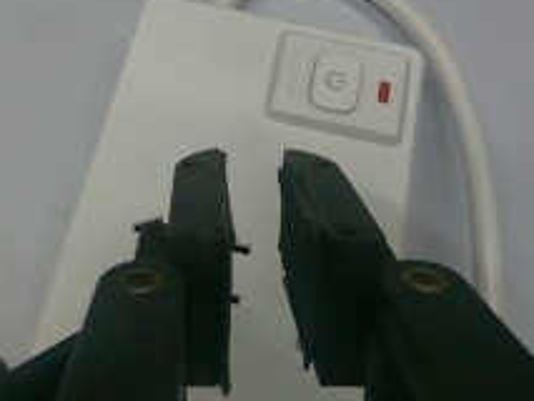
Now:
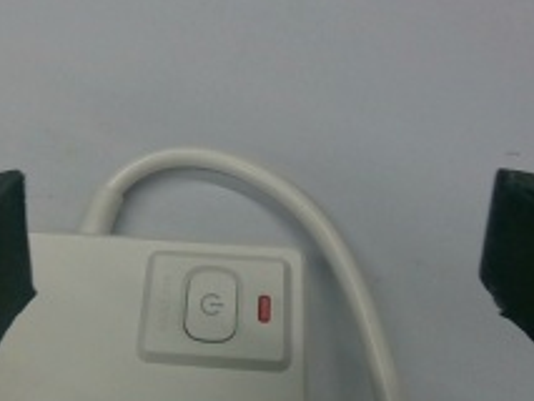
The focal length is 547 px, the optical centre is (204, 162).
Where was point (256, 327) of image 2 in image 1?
[375, 105]
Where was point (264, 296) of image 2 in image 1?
[385, 82]
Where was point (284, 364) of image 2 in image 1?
[397, 140]
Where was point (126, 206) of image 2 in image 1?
[249, 1]
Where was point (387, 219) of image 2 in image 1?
[493, 52]
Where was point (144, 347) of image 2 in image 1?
[271, 106]
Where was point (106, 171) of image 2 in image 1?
out of view
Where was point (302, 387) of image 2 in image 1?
[409, 161]
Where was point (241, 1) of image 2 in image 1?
out of view
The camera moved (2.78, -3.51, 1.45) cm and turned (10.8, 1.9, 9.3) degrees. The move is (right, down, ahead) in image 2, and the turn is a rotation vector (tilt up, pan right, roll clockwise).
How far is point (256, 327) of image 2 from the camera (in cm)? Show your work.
In image 1: (375, 105)
Lens distortion: small
With the camera's turn undone = (375, 105) rotated by (-10.8, -1.9, -9.3) degrees = (351, 183)
Parallax in y = 183 - 327 = -144 px
Pixels from centre = 183 - 162 = 21 px
Depth = (focal length · move down - pixels from centre · move ahead) / parallax = (547 · (-3.51) - 21 · 1.45) / (-144) = (-1919.97 - 30.45) / (-144) = -1950.42 / (-144) = 13.5 cm
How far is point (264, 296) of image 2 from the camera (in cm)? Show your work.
In image 1: (385, 82)
Lens distortion: small
With the camera's turn undone = (385, 82) rotated by (-10.8, -1.9, -9.3) degrees = (356, 160)
Parallax in y = 160 - 296 = -136 px
Pixels from centre = 160 - 162 = -2 px
Depth = (focal length · move down - pixels from centre · move ahead) / parallax = (547 · (-3.51) - (-2) · 1.45) / (-136) = (-1919.97 - (-2.9)) / (-136) = -1917.07 / (-136) = 14.1 cm
